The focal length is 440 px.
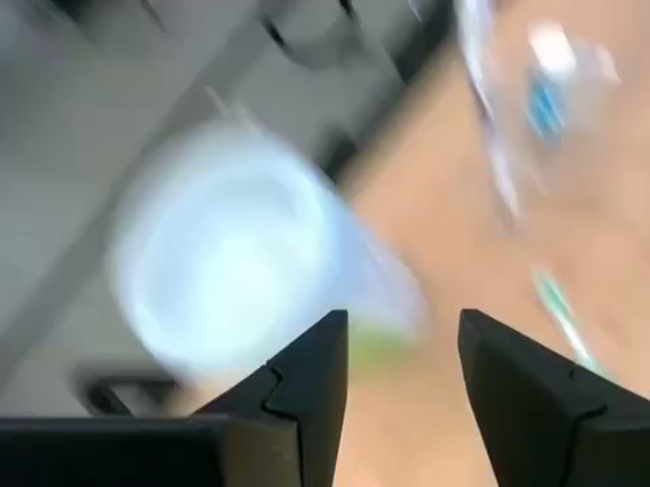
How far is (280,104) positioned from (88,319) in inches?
39.12

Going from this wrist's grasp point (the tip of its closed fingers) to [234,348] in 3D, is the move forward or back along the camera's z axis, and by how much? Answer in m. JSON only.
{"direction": "forward", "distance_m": 0.060}

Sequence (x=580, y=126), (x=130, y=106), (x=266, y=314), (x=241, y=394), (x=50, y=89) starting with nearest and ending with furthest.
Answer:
(x=241, y=394), (x=266, y=314), (x=580, y=126), (x=130, y=106), (x=50, y=89)

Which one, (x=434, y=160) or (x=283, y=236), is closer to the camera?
(x=283, y=236)

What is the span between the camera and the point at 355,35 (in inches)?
56.41

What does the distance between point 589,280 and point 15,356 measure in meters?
1.923

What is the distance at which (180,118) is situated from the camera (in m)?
1.627

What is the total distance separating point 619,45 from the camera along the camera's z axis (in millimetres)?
340

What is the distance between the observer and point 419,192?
1.225 feet

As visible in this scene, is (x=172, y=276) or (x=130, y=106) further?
(x=130, y=106)

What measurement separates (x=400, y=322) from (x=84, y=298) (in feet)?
5.164

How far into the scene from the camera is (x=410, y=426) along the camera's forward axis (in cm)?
33.1

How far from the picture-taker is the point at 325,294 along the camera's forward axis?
0.185 m

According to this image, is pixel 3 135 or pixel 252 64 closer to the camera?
pixel 252 64

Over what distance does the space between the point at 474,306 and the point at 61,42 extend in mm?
2254

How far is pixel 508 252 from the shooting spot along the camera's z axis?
0.335 metres

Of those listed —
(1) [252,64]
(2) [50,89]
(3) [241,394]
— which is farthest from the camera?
(2) [50,89]

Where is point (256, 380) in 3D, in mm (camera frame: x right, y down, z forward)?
(-11, 22, 70)

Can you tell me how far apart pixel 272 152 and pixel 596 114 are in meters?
0.293

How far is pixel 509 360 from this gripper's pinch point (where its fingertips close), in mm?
36

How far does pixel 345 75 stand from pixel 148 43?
0.879 metres

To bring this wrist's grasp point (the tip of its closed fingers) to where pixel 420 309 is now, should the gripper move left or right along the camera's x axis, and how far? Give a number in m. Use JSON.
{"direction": "right", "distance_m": 0.058}

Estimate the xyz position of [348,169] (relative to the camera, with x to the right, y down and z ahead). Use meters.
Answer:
(0.023, -0.067, 0.403)

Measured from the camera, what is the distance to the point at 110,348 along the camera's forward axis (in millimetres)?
1515

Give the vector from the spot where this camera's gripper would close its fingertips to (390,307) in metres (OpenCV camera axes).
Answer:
(0.024, 0.022, 0.176)

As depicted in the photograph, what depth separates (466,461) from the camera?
311mm

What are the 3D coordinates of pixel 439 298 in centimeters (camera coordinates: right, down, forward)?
(9.2, 4.4, 34.6)
